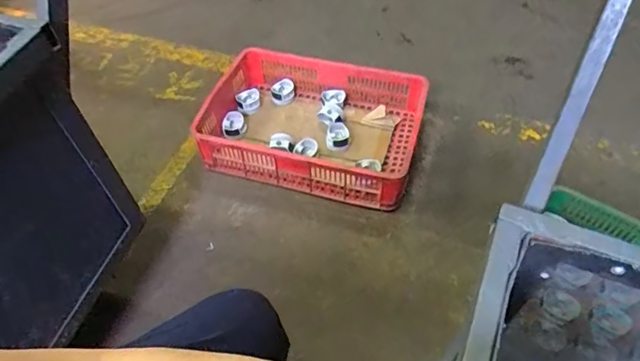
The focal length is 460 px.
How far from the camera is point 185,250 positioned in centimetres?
120.6

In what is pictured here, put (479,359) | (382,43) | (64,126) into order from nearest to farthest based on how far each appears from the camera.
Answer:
(479,359)
(64,126)
(382,43)

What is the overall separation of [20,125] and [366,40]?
4.913 ft

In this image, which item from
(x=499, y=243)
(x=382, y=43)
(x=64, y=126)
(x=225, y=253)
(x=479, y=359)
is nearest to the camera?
(x=479, y=359)

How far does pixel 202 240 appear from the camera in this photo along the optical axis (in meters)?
1.223

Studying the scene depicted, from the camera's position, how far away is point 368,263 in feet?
3.837

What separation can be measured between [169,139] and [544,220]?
1190 mm

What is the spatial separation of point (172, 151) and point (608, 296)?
1.215m

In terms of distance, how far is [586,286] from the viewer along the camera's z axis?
1059 mm

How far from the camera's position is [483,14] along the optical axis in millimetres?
1677

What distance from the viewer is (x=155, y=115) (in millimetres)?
1493

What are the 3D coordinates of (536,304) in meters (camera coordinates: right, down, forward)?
(0.473, 0.271, 1.003)

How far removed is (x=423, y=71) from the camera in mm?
1701

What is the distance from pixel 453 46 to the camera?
66.07 inches

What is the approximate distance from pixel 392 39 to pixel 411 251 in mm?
966

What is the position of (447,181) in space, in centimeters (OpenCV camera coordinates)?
(37.9, 0.3, 137.0)

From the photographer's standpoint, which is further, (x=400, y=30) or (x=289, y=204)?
(x=400, y=30)

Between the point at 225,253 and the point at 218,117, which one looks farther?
the point at 218,117

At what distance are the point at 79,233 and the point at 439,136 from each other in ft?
3.394

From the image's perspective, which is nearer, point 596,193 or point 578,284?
point 578,284

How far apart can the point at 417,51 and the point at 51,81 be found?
135.8 centimetres

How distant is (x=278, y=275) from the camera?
119.1 centimetres

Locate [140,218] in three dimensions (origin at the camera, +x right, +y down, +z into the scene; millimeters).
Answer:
(-386, 81, 984)
